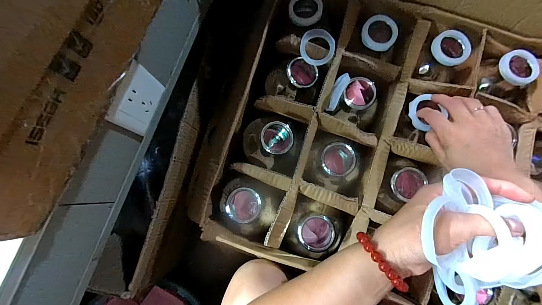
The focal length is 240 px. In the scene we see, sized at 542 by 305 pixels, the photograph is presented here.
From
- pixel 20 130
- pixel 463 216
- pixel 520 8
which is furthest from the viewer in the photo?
pixel 520 8

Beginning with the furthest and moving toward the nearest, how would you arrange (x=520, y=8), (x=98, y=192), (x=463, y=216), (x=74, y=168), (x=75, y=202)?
(x=520, y=8)
(x=98, y=192)
(x=75, y=202)
(x=74, y=168)
(x=463, y=216)

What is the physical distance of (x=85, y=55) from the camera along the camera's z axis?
7.83 inches

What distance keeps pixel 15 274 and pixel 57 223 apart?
0.216 feet

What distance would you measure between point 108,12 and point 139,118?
175 mm

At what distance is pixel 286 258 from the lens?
35.3 cm

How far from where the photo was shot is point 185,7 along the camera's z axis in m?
0.385

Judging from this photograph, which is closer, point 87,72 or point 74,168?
point 87,72

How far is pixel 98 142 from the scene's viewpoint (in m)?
0.311

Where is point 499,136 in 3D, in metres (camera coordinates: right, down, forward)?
(0.275, -0.020, 0.293)

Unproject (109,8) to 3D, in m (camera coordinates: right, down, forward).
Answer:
(-0.134, -0.120, 0.203)

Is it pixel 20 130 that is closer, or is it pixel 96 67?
pixel 20 130

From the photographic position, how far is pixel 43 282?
0.979ft

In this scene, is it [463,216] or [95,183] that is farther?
[95,183]

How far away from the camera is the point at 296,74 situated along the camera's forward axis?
17.53 inches

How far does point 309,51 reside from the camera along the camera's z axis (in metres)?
0.404

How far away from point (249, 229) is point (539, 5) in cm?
56.9

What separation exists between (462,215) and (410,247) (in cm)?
5.0

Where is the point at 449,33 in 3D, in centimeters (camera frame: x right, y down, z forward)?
(29.0, -19.3, 39.6)

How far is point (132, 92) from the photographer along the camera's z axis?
1.064ft

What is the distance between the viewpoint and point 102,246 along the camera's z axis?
376mm

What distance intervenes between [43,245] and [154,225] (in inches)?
7.17

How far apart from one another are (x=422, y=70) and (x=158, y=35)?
1.429ft
